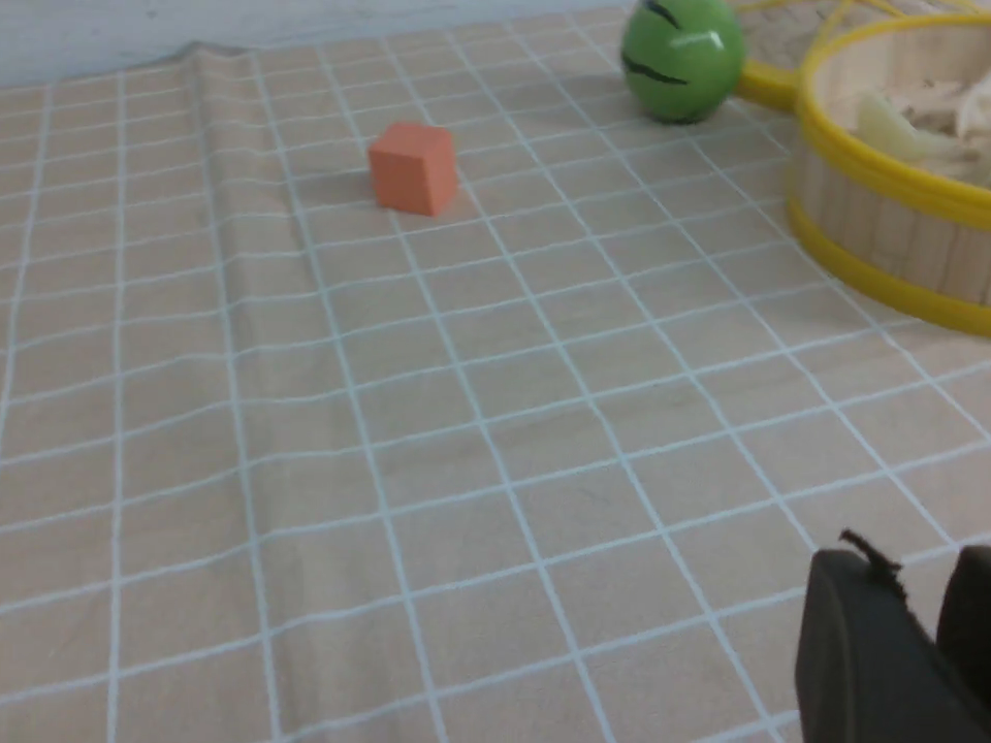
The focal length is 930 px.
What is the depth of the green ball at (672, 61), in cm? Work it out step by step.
Actual span: about 7.3 cm
Edges: (621, 61), (743, 61)
Span in the image = 743 - 621 = 122 px
Depth = focal length * actual span / span in the image = 930 * 7.3 / 122 = 55.6 cm
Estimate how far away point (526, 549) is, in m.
0.340
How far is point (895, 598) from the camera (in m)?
0.101
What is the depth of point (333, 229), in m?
0.511
